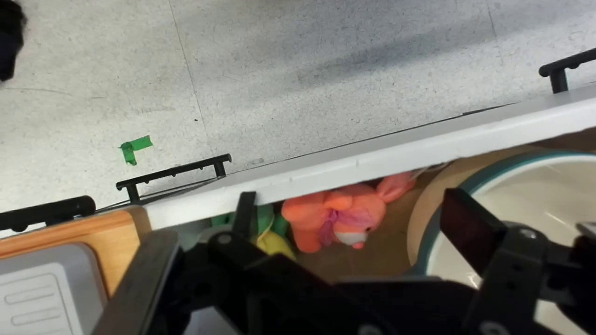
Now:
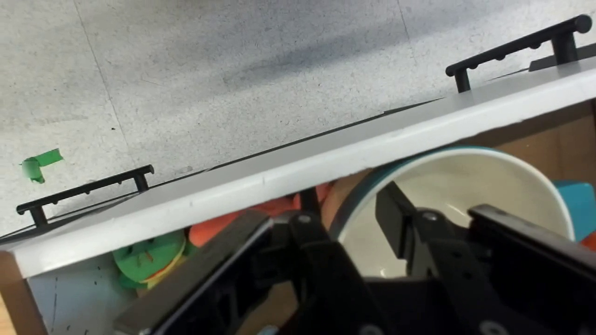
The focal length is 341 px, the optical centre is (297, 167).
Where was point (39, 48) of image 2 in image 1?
[139, 46]
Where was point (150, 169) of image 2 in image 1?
[228, 157]
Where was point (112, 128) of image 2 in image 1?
[195, 119]
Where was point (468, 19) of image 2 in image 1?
[567, 15]
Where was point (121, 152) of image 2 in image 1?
[201, 141]
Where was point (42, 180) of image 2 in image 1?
[134, 163]
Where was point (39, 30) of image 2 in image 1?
[141, 29]
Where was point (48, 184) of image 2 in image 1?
[139, 166]
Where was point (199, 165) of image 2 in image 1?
[270, 157]
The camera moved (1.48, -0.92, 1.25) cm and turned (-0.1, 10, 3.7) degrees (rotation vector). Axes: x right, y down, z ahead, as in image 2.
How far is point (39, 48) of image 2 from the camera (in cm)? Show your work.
Match in image 1: (139, 46)
Lens distortion: small
Corrected for the turn = (139, 46) rotated by (0.1, -10, -3.7) degrees = (51, 46)
Disparity in x = 51 - 39 = 12 px
Pixels from centre = 51 - 297 = -246 px
Depth = (focal length · move right - pixels from centre · move ahead) / disparity = (341 · 1.48 - (-246) · 1.25) / 12 = (504.68 - (-307.5)) / 12 = 812.18 / 12 = 67.7 cm
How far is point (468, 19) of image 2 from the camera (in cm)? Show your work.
Match in image 1: (567, 15)
Lens distortion: small
Corrected for the turn = (567, 15) rotated by (0.1, -10, -3.7) degrees = (473, 17)
Disparity in x = 473 - 468 = 5 px, too small to triangulate
Depth by eye ≈ 72.2 cm
